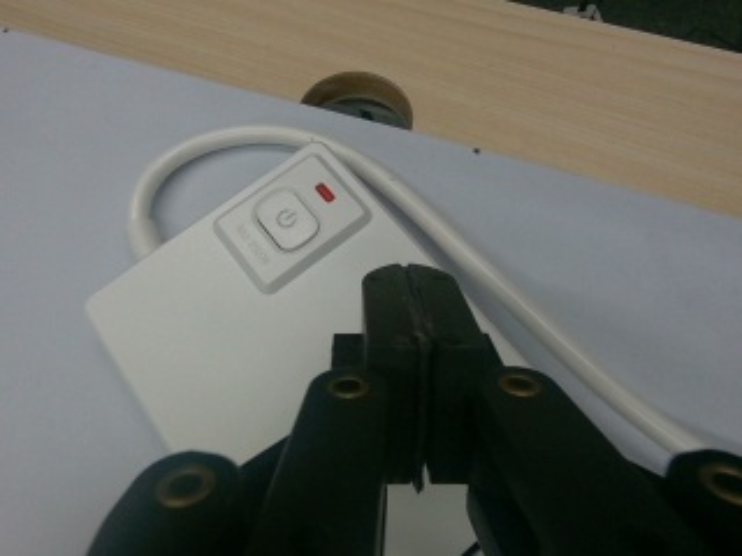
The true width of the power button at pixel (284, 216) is 13 millimeters.
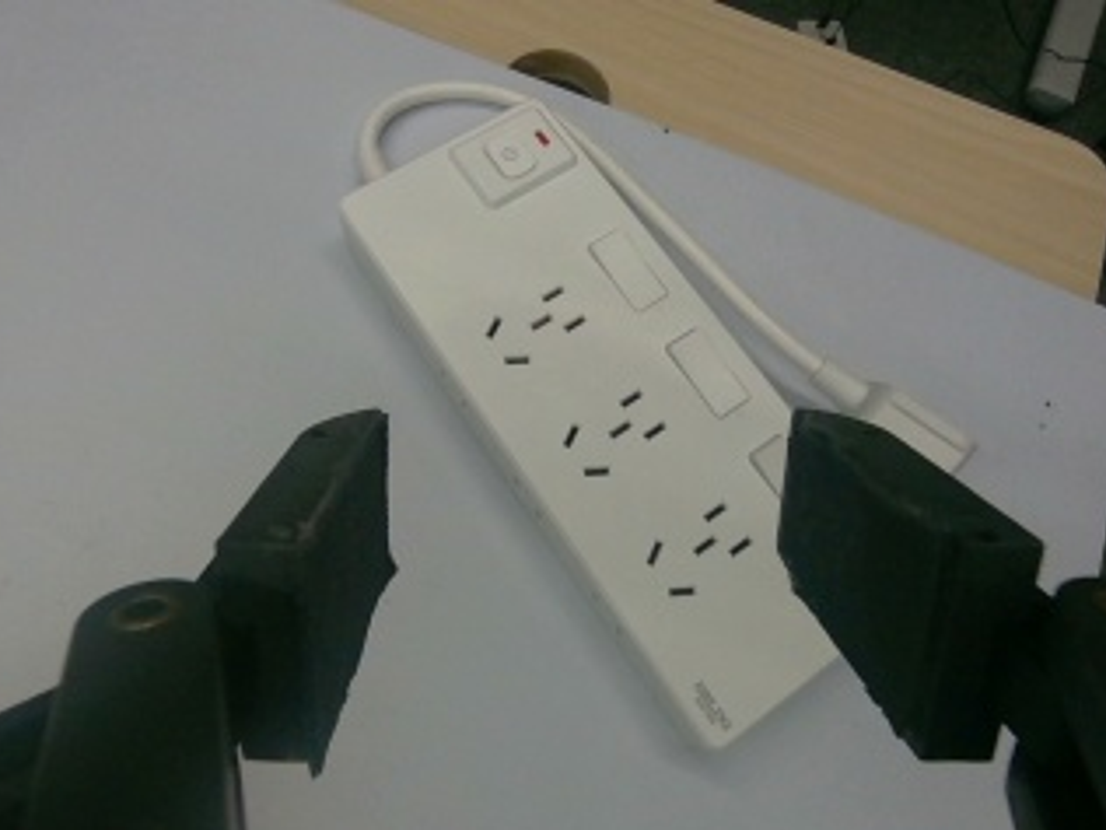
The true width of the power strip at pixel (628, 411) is 87 millimeters.
